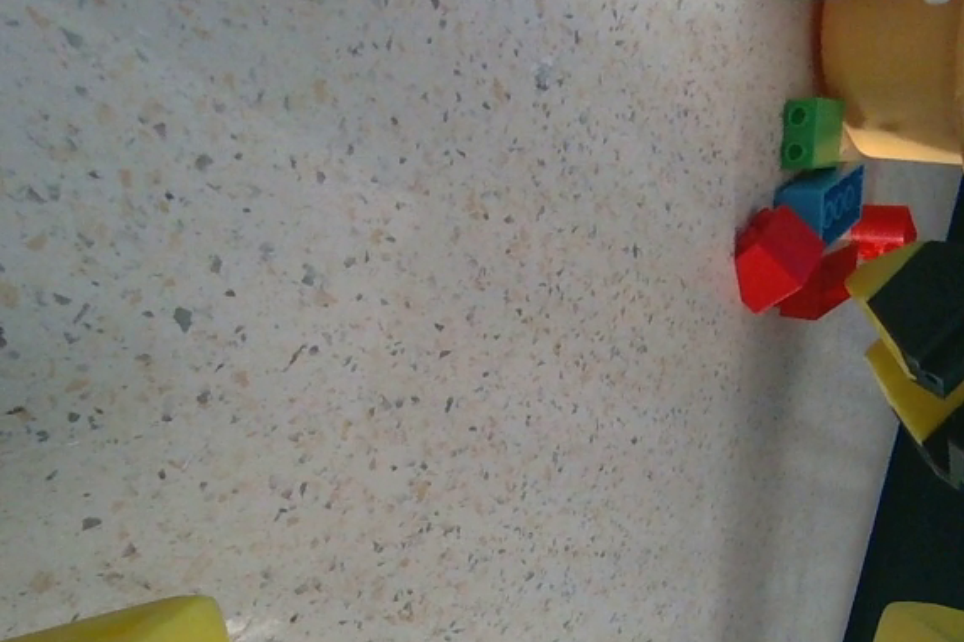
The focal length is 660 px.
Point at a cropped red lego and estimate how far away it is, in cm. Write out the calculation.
Position in the image: (777, 250)
Edges: (740, 289), (804, 224)
Size in the image = √((804 - 740)² + (289 - 224)²) = 91 px
True size ≈ 3.9 cm
Depth = focal length · true size / size in the image = 660 · 3.9 / 91 = 28.3 cm
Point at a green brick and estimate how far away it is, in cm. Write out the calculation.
Position in the image: (811, 120)
Edges: (810, 167), (814, 98)
Size in the image = √((814 - 810)² + (167 - 98)²) = 69 px
True size ≈ 3.0 cm
Depth = focal length · true size / size in the image = 660 · 3.0 / 69 = 28.7 cm
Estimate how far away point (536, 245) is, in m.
0.19
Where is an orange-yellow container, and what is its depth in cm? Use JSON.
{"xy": [915, 66], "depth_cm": 28.9}
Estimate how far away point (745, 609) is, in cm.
41.2
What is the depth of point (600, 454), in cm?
24.3
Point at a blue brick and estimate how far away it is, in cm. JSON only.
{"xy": [826, 199], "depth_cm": 31.8}
